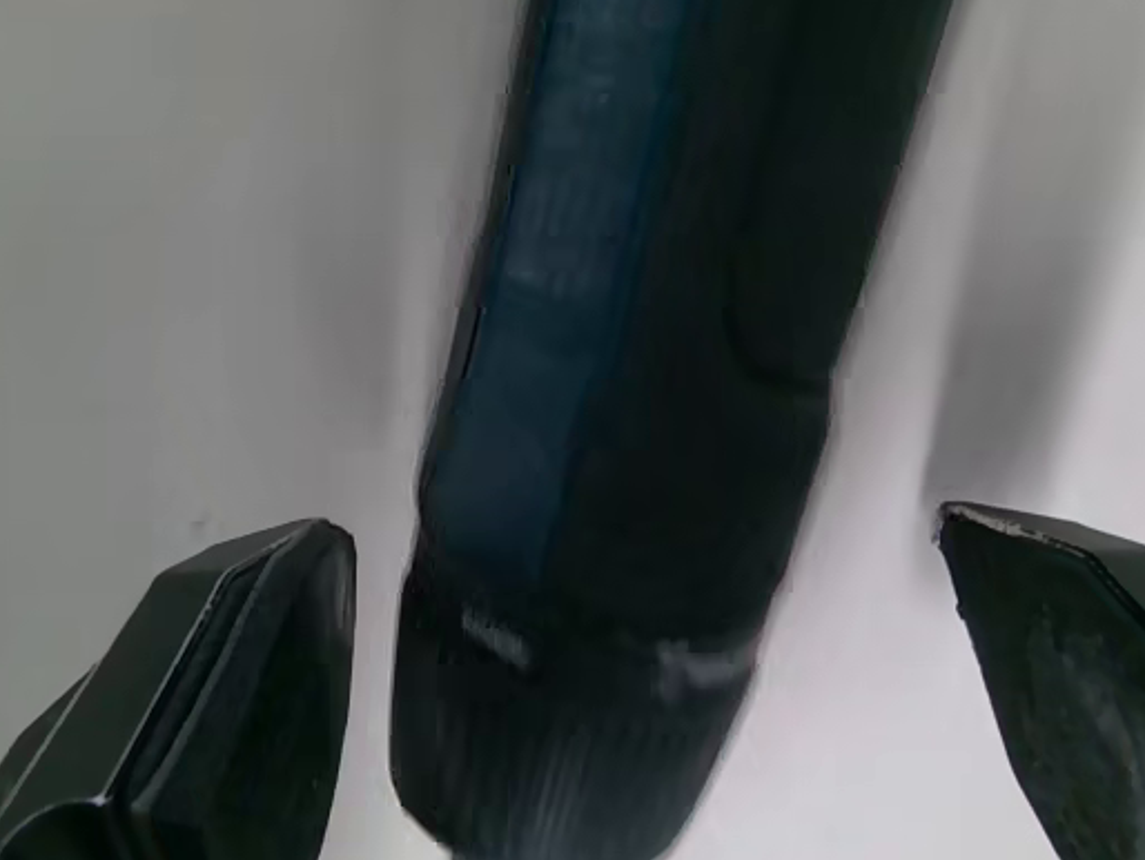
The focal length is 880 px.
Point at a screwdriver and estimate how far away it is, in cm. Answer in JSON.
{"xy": [709, 290], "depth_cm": 7.1}
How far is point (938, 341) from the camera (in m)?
0.098
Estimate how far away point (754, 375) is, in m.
0.075
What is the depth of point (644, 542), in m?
0.078
